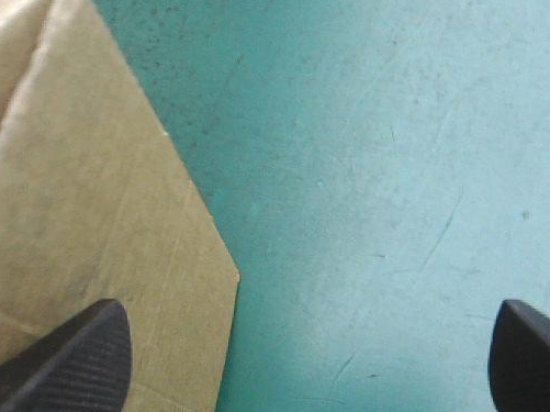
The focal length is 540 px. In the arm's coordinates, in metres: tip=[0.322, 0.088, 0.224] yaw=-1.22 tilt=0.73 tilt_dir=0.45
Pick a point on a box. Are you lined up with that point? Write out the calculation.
Box: at (79, 209)
Where the gripper would land if lowered vertically: (327, 371)
Offset right in the image ≈ -0.047 m
Offset up in the image ≈ 0.024 m
Image right, in the arm's axes = (cos(yaw), sin(yaw)) = (cos(-1.22), sin(-1.22)) = (0.344, -0.939)
Image up, in the arm's axes = (-sin(yaw), cos(yaw)) = (0.939, 0.344)
Move = offset right * image right + offset up * image up = -0.047 * (0.344, -0.939) + 0.024 * (0.939, 0.344) = (0.006, 0.052) m
Target = tip + move = (0.322, 0.088) + (0.006, 0.052) = (0.328, 0.140) m
Distance to move = sqrt(0.006^2 + 0.052^2) = 0.052 m
Lined up (within 0.02 m)? 0.052 >= 0.02, so no
